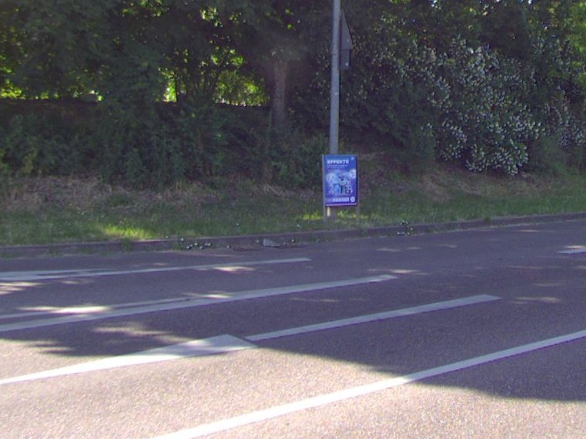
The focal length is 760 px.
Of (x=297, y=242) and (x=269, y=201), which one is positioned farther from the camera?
(x=269, y=201)

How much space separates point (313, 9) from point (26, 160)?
21.1ft

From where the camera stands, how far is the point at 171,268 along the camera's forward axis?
30.8ft

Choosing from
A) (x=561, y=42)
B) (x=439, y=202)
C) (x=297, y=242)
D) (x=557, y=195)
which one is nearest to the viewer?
(x=297, y=242)

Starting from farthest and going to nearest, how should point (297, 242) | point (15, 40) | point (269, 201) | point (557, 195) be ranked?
point (557, 195) → point (15, 40) → point (269, 201) → point (297, 242)

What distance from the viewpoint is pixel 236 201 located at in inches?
582

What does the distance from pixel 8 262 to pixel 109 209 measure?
3.60 m

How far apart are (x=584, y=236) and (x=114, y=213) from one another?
790 centimetres

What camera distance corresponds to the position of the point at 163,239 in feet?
37.2

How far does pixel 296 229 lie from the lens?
12446 mm

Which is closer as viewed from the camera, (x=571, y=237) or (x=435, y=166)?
(x=571, y=237)

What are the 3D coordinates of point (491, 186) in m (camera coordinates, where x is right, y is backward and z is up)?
(4.96, -18.76, 0.77)

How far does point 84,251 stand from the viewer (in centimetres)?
1085

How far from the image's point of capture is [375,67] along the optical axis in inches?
766

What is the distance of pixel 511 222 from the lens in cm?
1477

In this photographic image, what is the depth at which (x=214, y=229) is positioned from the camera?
39.2 ft

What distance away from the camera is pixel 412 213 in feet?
46.8

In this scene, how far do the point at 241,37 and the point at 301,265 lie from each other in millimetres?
6926

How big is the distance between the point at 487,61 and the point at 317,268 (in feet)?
47.8

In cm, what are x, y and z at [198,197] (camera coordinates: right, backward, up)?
(-178, -1475, 42)

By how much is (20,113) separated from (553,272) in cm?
981

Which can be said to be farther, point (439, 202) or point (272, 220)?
point (439, 202)

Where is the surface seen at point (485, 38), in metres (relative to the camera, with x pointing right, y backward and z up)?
(6.55, -25.14, 5.91)
